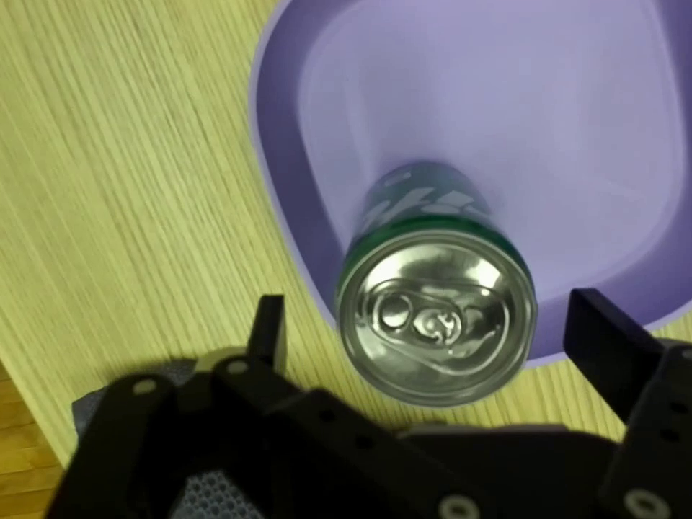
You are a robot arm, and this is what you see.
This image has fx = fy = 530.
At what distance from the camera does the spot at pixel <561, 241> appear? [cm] 24.1
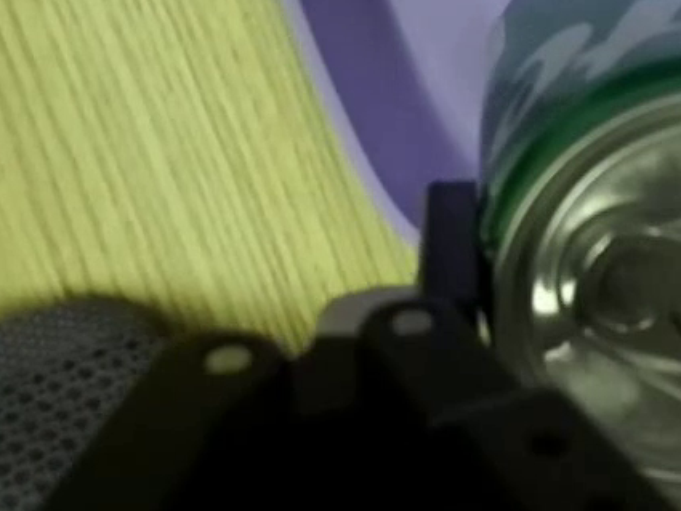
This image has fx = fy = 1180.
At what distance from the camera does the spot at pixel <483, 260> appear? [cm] 14.2
